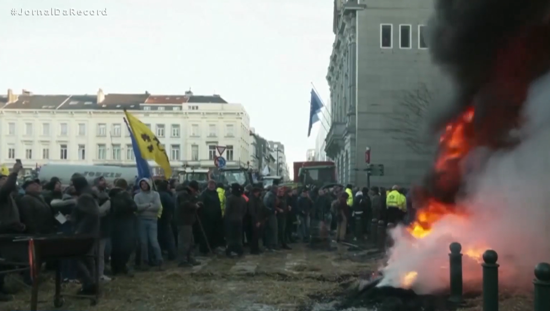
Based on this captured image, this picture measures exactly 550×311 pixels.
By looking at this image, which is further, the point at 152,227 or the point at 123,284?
the point at 152,227

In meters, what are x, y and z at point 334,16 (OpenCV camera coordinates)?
(6.06, -14.02, 63.59)

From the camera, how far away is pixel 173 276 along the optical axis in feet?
40.0

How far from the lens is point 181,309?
9078mm

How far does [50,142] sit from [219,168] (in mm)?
60750

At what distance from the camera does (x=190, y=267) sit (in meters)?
13.8

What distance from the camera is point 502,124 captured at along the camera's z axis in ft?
35.1

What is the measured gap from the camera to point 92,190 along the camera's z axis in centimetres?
1085

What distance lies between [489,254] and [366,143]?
34067 millimetres

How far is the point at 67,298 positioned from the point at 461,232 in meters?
6.50

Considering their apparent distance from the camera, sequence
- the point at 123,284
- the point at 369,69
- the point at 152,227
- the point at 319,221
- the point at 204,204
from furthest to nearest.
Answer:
the point at 369,69 → the point at 319,221 → the point at 204,204 → the point at 152,227 → the point at 123,284

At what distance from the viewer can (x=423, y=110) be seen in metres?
16.5

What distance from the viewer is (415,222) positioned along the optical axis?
11719mm

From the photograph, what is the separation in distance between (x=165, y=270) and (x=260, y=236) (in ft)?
19.0

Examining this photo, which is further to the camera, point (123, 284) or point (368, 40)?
point (368, 40)

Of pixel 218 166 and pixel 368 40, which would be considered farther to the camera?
pixel 368 40

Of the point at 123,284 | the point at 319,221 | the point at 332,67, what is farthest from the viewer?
the point at 332,67

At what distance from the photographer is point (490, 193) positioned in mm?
10906

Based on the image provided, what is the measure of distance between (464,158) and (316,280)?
3556mm

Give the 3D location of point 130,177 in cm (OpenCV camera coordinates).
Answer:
(-1057, 160, 4612)

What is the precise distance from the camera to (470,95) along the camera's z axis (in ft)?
36.0

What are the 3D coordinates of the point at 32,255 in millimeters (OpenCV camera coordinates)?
(-3172, 1306, 8211)

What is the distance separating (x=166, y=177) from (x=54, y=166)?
3135cm
